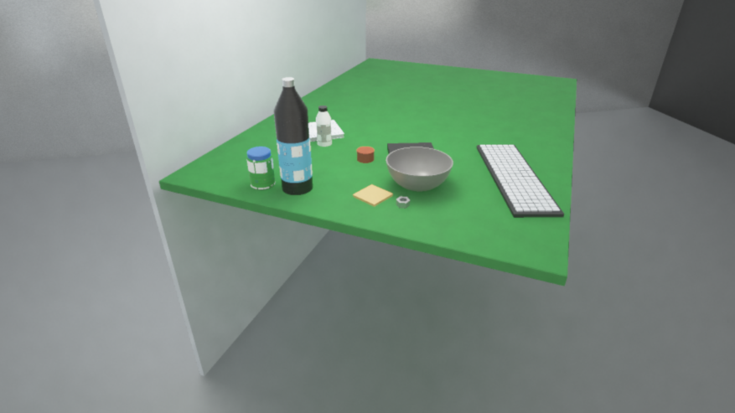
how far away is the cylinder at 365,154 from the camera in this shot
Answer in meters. 1.42
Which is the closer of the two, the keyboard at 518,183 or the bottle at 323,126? keyboard
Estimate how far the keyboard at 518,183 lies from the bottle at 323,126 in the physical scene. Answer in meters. 0.65
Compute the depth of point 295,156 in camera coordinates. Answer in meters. 1.20
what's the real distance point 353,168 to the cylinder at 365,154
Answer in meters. 0.06
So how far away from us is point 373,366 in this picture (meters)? 1.82
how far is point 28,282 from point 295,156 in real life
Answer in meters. 1.89
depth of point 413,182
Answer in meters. 1.21
